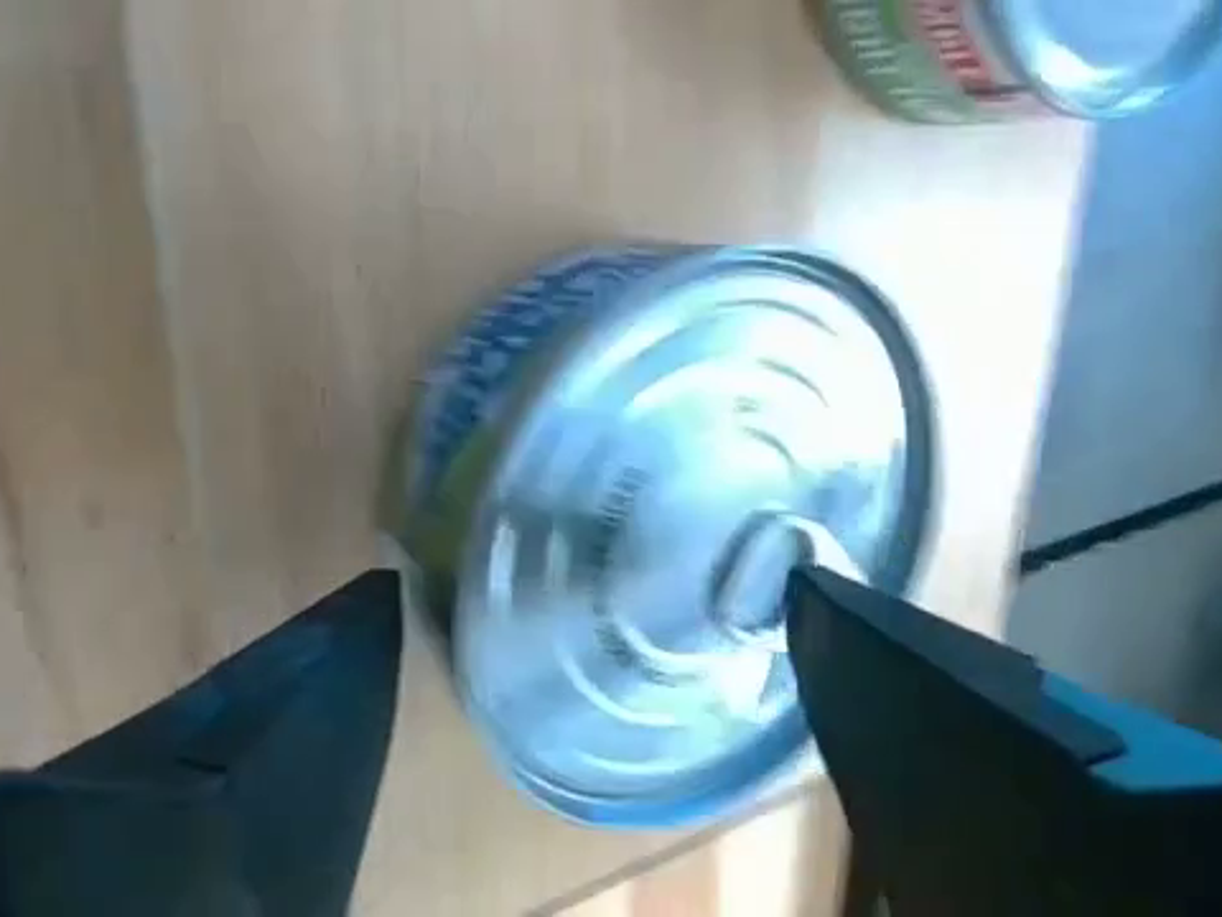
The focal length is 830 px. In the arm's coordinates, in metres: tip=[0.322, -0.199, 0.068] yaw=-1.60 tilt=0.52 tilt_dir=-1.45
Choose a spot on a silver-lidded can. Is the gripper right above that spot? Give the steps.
Silver-lidded can: pixel (673, 447)
Spot straight below the gripper: (587, 584)
Error right in the picture ≈ 0.014 m
Error up in the picture ≈ 0.017 m
Picture right, in the arm's axes = (cos(yaw), sin(yaw)) = (cos(-1.60), sin(-1.60)) = (-0.029, -1.000)
Picture up, in the arm's axes = (-sin(yaw), cos(yaw)) = (1.000, -0.029)
Move = error right × picture right + error up × picture up = 0.014 × (-0.029, -1.000) + 0.017 × (1.000, -0.029) = (0.017, -0.014) m
New position = tip + move = (0.322, -0.199) + (0.017, -0.014) = (0.339, -0.213) m
Length of the move = √(0.017² + (-0.014)²) = 0.022 m
Lined up (within 0.02 m)? 0.022 ≥ 0.02, so no
